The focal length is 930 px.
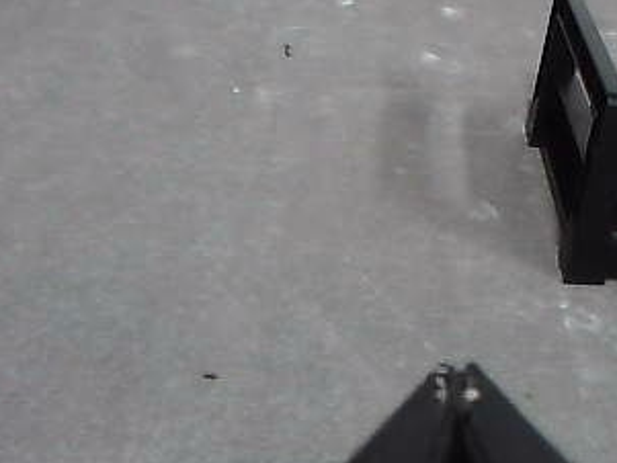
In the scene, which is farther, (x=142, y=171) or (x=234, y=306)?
(x=142, y=171)

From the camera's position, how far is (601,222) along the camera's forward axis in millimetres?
329

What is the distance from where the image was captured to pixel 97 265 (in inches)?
13.31

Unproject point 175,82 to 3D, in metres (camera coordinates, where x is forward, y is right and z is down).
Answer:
(0.452, -0.062, -0.070)

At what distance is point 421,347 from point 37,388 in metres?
0.117

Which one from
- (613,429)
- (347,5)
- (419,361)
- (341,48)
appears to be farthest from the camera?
(347,5)

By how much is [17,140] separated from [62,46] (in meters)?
0.090

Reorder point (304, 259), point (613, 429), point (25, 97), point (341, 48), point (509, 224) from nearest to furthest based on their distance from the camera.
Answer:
point (613, 429) < point (304, 259) < point (509, 224) < point (25, 97) < point (341, 48)

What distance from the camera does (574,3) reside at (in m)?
0.372

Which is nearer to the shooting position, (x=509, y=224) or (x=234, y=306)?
(x=234, y=306)

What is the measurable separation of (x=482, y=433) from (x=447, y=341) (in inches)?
8.30

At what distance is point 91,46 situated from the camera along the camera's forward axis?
1.563ft

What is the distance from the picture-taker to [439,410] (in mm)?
112

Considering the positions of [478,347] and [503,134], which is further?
[503,134]

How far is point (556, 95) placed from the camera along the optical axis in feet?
1.303

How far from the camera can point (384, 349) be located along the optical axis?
30.9 centimetres

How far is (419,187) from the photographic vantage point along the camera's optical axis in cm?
39.0

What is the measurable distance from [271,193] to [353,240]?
0.044 meters

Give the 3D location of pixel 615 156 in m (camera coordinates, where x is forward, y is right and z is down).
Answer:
(0.313, 0.107, -0.026)

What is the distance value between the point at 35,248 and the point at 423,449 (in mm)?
265

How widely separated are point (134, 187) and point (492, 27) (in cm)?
26.1

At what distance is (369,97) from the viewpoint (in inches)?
17.88

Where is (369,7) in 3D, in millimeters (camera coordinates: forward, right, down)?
(549, 36, -133)
